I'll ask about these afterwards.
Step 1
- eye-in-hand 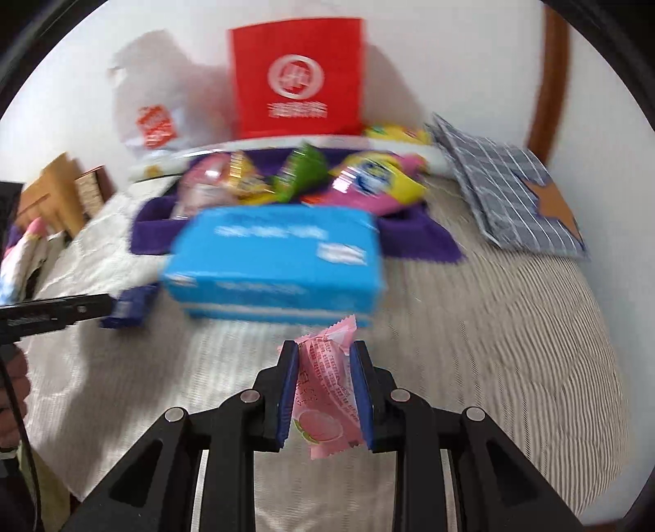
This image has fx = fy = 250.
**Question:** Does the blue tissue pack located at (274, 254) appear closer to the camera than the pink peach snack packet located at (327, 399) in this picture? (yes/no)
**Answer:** No.

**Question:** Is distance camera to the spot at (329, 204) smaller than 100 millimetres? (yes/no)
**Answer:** No.

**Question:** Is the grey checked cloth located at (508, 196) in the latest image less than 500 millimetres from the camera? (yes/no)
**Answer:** Yes.

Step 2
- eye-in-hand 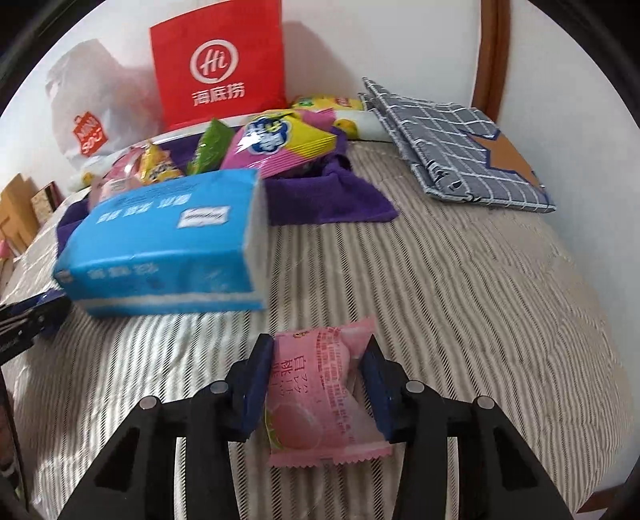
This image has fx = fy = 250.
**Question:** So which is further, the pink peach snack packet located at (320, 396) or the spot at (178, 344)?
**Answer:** The spot at (178, 344).

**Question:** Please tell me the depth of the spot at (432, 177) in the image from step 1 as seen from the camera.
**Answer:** 381 millimetres.

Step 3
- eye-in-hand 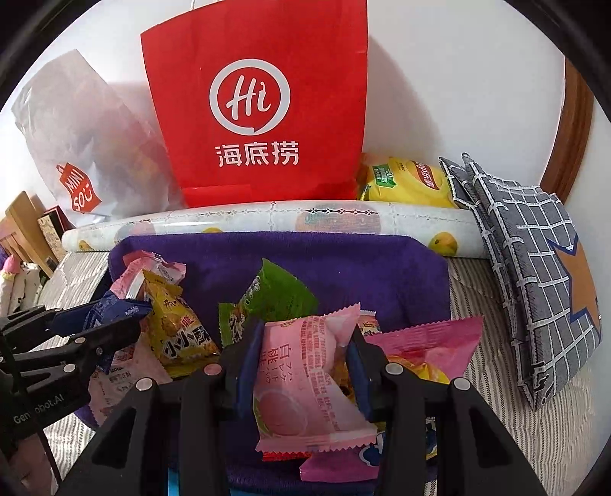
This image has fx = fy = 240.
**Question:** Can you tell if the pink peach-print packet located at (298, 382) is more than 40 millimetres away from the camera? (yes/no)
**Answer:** Yes.

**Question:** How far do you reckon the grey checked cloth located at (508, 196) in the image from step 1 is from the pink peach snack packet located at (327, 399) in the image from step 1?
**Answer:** 386 millimetres.

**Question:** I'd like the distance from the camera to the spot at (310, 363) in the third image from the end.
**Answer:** 114 millimetres.

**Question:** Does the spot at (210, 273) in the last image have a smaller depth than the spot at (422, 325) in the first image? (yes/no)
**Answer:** No.

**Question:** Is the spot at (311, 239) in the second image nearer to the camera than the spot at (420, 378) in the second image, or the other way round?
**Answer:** The spot at (420, 378) in the second image.

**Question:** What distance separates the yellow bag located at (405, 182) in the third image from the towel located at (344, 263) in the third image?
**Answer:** 144 millimetres.

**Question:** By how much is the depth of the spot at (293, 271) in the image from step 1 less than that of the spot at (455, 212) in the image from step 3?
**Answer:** 72 millimetres.

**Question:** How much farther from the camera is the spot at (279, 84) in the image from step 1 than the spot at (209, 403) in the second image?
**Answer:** 260 millimetres.

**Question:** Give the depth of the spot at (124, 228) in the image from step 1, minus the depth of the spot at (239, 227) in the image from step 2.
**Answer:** 185 millimetres.

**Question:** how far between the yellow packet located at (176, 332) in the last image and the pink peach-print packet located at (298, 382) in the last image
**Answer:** 111 millimetres.

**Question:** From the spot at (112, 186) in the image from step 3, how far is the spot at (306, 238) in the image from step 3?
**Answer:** 264 millimetres.

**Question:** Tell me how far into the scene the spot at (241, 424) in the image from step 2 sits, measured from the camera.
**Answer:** 62 millimetres.

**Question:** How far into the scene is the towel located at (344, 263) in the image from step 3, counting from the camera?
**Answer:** 220 millimetres.

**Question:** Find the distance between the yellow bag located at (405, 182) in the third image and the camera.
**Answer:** 265 millimetres.

